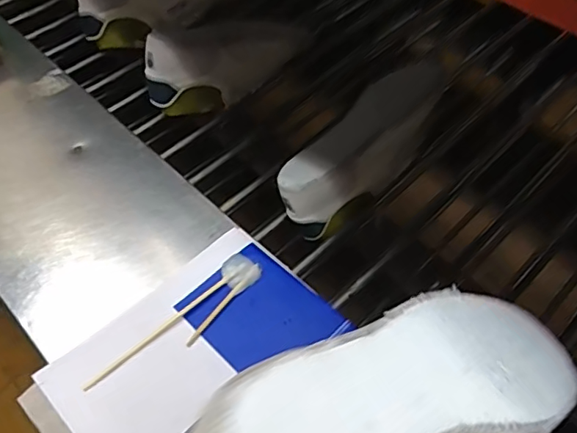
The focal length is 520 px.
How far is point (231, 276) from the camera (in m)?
0.501
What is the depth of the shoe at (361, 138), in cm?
63.0
